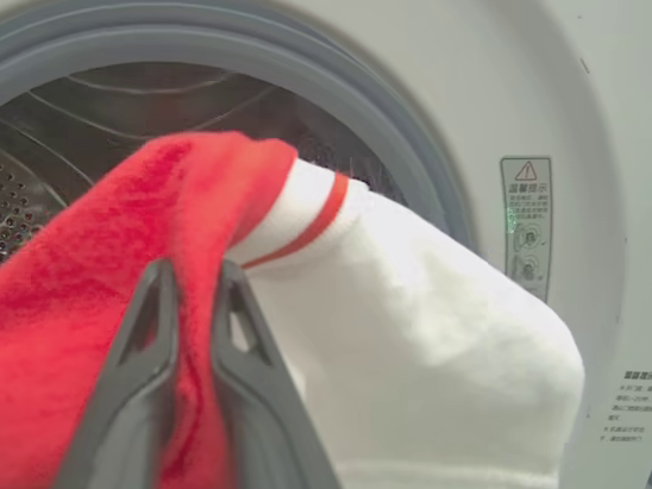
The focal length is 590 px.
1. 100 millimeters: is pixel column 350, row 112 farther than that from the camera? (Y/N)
Y
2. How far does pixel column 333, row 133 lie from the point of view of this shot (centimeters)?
28.0 centimeters
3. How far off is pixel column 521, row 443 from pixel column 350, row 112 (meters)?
0.151 meters
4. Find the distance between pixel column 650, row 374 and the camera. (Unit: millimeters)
340 millimeters
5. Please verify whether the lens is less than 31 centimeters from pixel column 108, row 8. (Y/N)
Y
